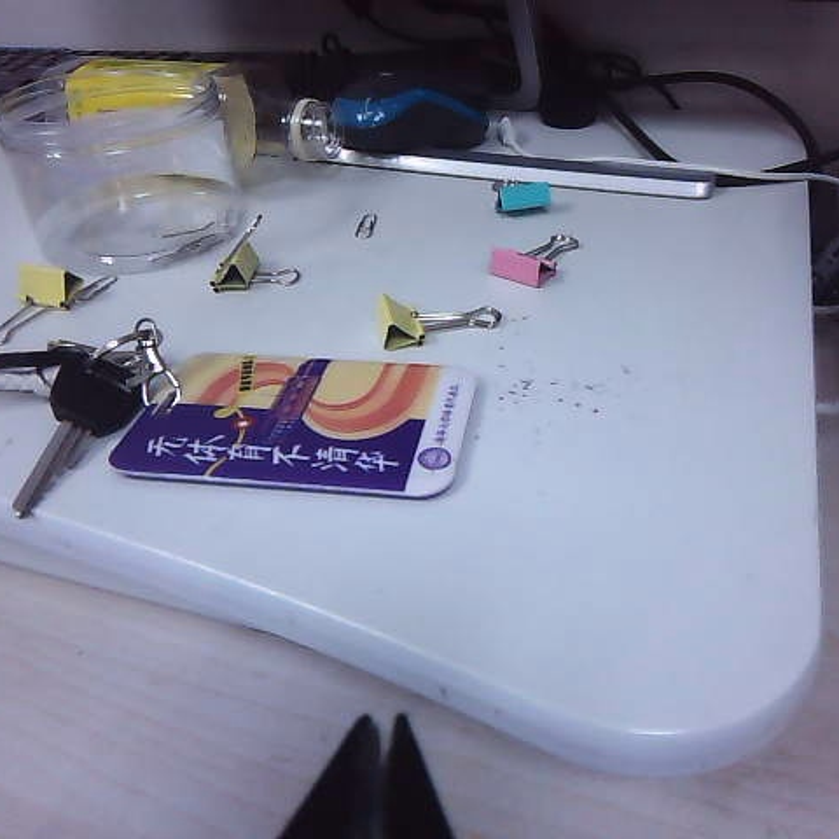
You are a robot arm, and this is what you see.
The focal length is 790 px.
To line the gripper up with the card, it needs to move 5 cm left.
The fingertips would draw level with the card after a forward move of 15 cm.
